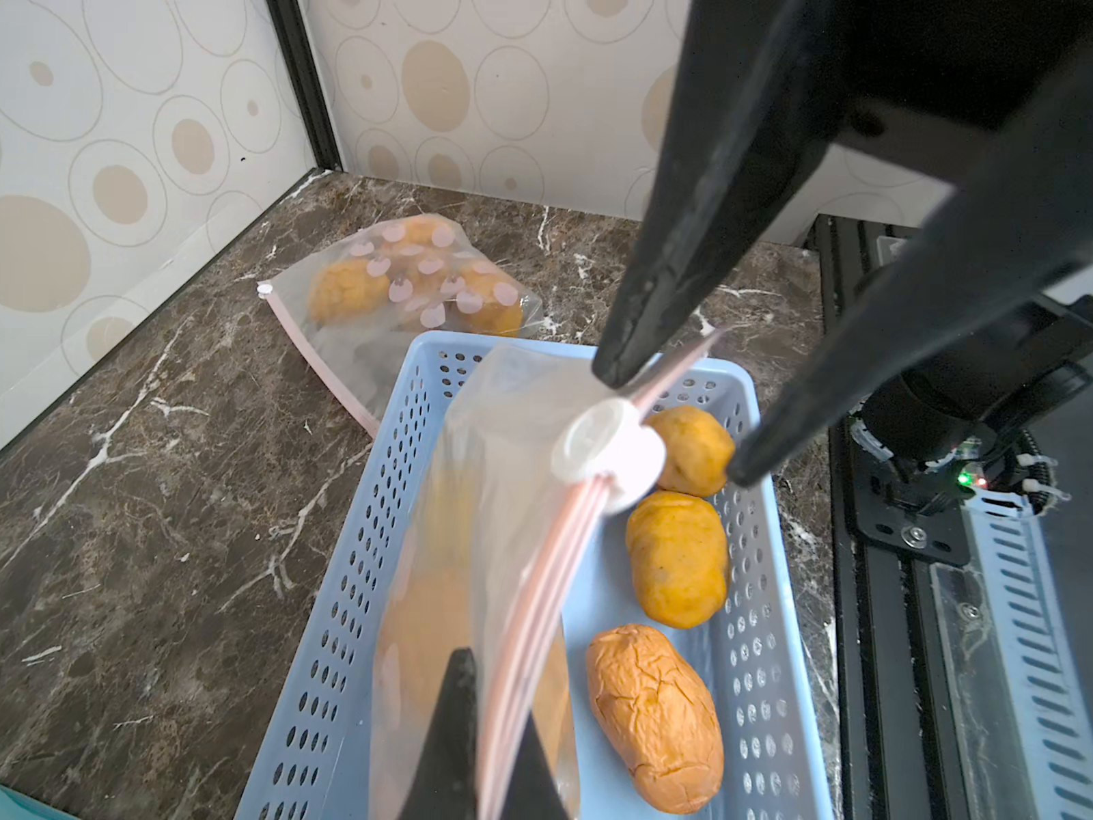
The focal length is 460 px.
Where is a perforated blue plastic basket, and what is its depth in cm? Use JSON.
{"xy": [310, 767], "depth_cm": 25.3}
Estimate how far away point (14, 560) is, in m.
0.374
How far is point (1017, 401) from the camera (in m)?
0.277
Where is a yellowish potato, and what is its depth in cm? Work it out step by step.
Pixel: (674, 525)
Opposite edges: (631, 566), (727, 550)
Size in pixels = √((727 − 631)² + (566 − 550)²) = 97 px
Physical size ≈ 5.9 cm
Distance from the camera = focal length × physical size ÷ size in pixels = 460 × 5.9 ÷ 97 = 28.0 cm
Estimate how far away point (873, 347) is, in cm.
6.9
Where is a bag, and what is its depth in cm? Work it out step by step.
Pixel: (401, 280)
Opposite edges: (309, 364), (479, 252)
Size in pixels = √((479 − 309)² + (364 − 252)²) = 204 px
Physical size ≈ 19.8 cm
Distance from the camera = focal length × physical size ÷ size in pixels = 460 × 19.8 ÷ 204 = 44.6 cm
